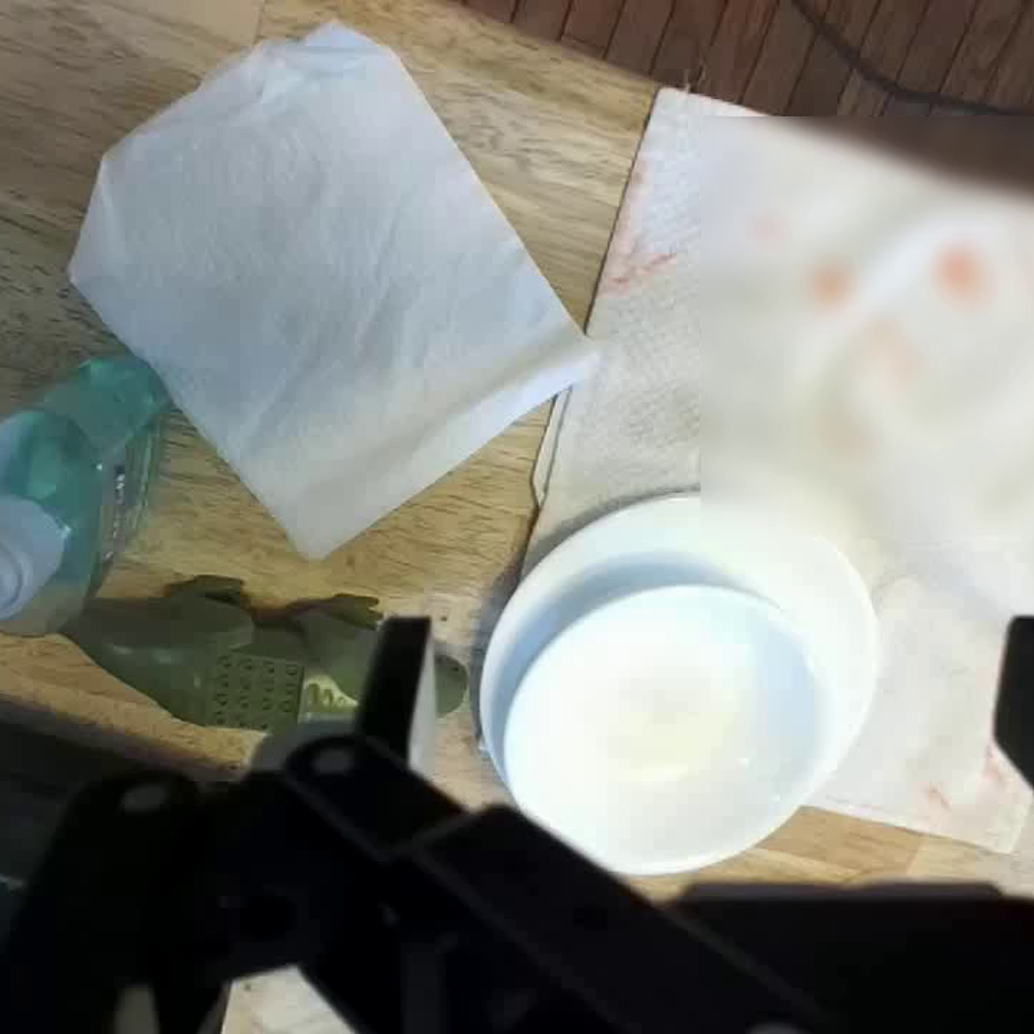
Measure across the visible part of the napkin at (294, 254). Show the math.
Physical span: about 16.4 cm
Endpoints: (184, 97), (446, 470)
Span in the image = sqrt((446 - 184)^2 + (470 - 97)^2) = 456 px
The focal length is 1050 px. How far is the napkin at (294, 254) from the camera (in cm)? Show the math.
Distance = focal length * physical span / span in the image = 1050 * 16.4 / 456 = 37.8 cm
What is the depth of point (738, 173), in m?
0.397
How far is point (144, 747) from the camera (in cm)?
45.4
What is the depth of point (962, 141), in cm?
132.6
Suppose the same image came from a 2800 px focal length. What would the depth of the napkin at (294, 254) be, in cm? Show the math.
Distance = focal length * physical span / span in the image = 2800 * 16.4 / 456 = 100.7 cm
